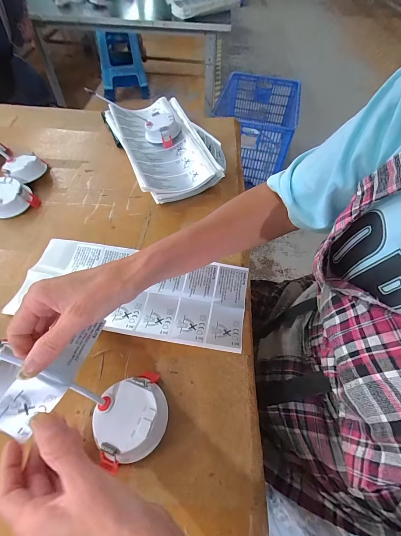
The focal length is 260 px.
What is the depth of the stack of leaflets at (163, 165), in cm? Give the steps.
Opposite edges: (113, 104), (164, 203)
True size ≈ 22.3 cm
Apparent size = √((164 − 113)² + (203 − 104)²) = 111 px
Distance from the camera = focal length × true size / apparent size = 260 × 22.3 / 111 = 52.2 cm
